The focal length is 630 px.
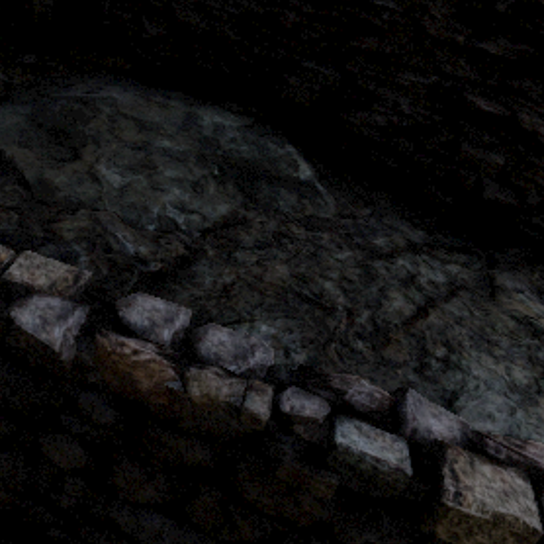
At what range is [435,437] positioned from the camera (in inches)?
67.4

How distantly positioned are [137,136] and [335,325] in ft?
5.53

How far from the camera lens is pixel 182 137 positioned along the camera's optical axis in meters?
3.97

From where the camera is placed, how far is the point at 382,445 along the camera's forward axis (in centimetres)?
164

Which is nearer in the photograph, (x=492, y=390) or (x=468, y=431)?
(x=468, y=431)

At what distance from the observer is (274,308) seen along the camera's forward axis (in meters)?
3.16

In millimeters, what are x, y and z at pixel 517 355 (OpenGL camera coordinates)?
(1132, -344, -3494)

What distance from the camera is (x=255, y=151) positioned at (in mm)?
4154

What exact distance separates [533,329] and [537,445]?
6.80 feet

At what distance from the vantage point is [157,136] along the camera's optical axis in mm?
3907

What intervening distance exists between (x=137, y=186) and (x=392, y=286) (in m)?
1.47

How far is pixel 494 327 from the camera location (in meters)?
3.63

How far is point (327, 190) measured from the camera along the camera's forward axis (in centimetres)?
426

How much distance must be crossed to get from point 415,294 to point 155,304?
7.24ft

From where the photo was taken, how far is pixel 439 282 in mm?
3829

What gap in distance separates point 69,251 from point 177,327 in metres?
1.44

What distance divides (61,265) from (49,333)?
261 mm

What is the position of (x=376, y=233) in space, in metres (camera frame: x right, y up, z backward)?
(0.60, 0.27, -4.08)

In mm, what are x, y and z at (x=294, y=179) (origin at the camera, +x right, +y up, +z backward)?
(128, 626, -4162)
